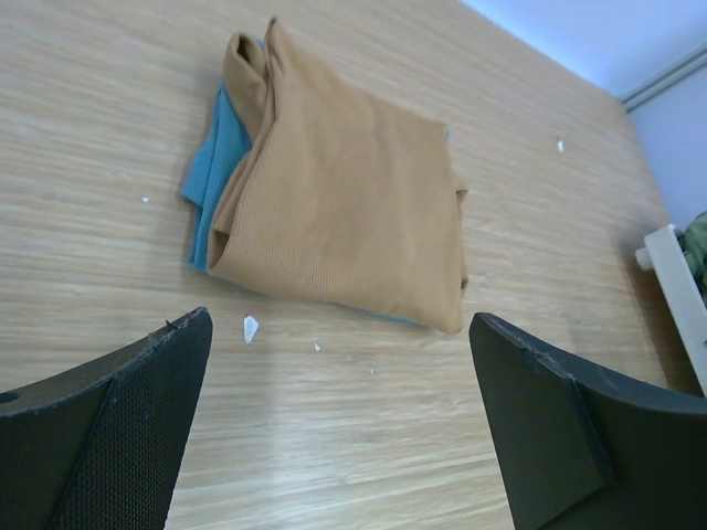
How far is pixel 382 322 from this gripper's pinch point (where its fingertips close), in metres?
0.17

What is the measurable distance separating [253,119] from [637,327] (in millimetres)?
520

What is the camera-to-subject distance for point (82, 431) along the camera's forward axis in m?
0.07

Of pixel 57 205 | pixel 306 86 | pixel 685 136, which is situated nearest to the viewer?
pixel 57 205

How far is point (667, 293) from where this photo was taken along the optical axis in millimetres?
528

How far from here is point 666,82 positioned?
2.618 feet

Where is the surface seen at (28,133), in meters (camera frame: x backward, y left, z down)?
(-0.233, 0.178, -0.073)

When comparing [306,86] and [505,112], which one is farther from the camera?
[505,112]

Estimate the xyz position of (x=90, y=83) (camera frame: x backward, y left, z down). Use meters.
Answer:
(-0.263, 0.162, -0.113)

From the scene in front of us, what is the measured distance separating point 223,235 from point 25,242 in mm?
96

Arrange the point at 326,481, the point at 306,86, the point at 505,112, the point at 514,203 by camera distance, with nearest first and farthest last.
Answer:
1. the point at 326,481
2. the point at 306,86
3. the point at 514,203
4. the point at 505,112

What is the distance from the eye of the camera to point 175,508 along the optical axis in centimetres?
20.8

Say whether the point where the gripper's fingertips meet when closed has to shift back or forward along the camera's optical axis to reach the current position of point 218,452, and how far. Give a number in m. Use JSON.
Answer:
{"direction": "forward", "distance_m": 0.078}

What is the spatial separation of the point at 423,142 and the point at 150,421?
0.29m

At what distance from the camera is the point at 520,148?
538mm

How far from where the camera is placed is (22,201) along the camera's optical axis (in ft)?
0.72

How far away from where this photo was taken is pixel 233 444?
0.763ft

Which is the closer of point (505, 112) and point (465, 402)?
point (465, 402)

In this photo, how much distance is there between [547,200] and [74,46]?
48.8cm

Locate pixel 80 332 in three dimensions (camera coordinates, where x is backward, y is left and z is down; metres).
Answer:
(-0.213, 0.136, 0.032)

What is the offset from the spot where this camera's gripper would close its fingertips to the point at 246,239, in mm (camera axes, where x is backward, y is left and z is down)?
(-69, 51, -33)

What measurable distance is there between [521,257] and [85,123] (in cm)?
39.4

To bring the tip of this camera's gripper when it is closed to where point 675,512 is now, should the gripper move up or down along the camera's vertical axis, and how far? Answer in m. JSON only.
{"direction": "down", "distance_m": 0.018}

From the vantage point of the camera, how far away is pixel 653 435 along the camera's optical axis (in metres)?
0.06

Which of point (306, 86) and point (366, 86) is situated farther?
point (366, 86)

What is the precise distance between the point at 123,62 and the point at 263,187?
0.474 ft

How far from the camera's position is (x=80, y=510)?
2.96 inches
